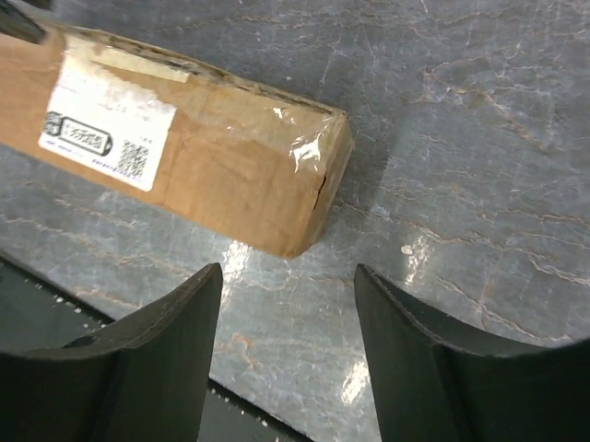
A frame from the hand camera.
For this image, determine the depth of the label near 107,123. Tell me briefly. 18.8 centimeters or so.
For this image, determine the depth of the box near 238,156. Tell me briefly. 17.3 centimeters or so.
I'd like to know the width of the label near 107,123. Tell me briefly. About 5.0 centimeters across.
